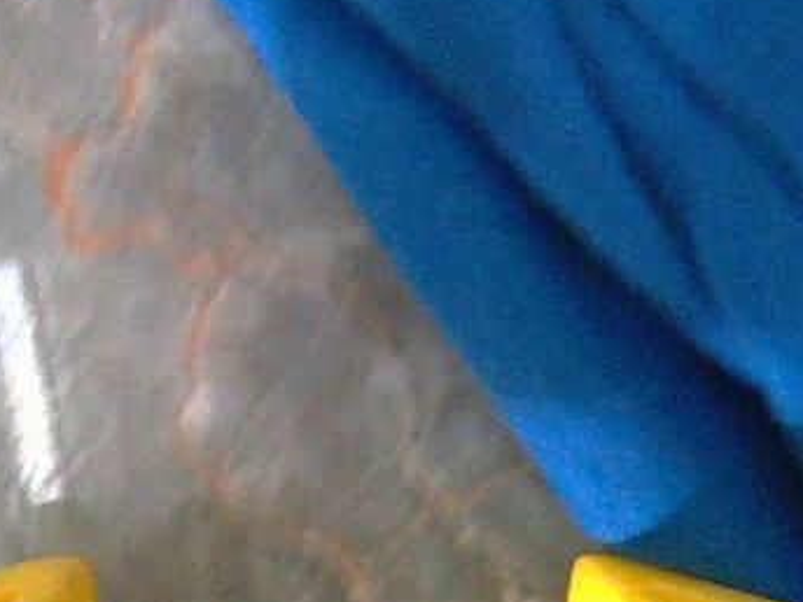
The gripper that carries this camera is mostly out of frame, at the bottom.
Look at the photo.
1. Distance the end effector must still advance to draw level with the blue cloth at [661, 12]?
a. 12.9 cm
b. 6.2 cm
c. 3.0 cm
c
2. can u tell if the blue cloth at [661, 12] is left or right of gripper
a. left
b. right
b
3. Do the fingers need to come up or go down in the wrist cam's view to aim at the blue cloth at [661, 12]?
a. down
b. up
b
